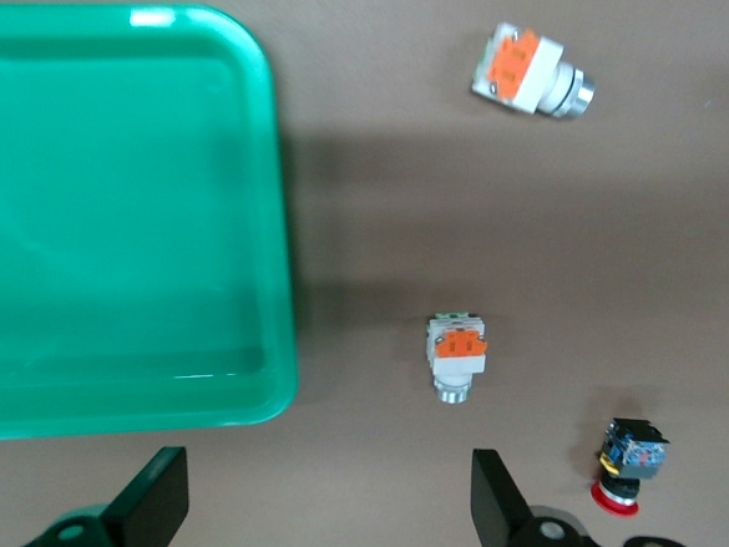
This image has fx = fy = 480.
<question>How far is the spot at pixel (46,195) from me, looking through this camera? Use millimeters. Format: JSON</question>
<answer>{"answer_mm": 301}</answer>
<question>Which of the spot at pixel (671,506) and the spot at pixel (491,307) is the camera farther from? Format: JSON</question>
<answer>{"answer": "spot at pixel (671,506)"}</answer>
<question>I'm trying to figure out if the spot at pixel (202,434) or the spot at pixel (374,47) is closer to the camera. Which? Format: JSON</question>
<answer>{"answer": "spot at pixel (374,47)"}</answer>
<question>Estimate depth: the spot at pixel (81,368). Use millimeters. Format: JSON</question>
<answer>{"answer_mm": 358}</answer>
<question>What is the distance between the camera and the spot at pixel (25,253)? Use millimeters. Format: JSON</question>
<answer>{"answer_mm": 316}</answer>
